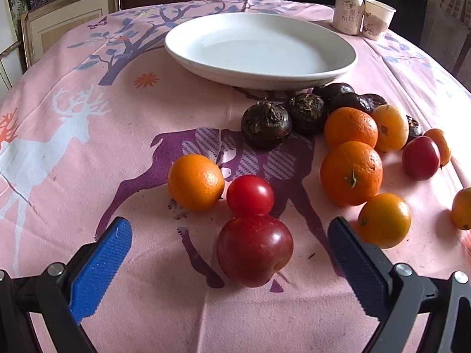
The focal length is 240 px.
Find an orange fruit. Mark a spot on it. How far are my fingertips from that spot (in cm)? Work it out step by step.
Where the fingertips would meet: pixel (228, 215), depth ≈ 13.1 cm
Orange fruit: pixel (196, 184), depth ≈ 13.8 cm
Ahead = object depth - fingertip depth = 13.8 - 13.1 = 0.7 cm
Right of the fingertips ≈ -1.9 cm
Down from the fingertips ≈ -1.7 cm
Total distance = sqrt(ahead^2 + right^2 + down^2) = sqrt(0.7^2 + (-1.9)^2 + (-1.7)^2) = 2.6 cm
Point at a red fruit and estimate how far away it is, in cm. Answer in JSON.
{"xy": [254, 246], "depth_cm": 10.6}
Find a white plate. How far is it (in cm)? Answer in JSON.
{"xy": [248, 50], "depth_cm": 31.1}
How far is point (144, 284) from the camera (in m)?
0.121
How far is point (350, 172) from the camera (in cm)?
13.5
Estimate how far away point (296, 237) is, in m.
0.144
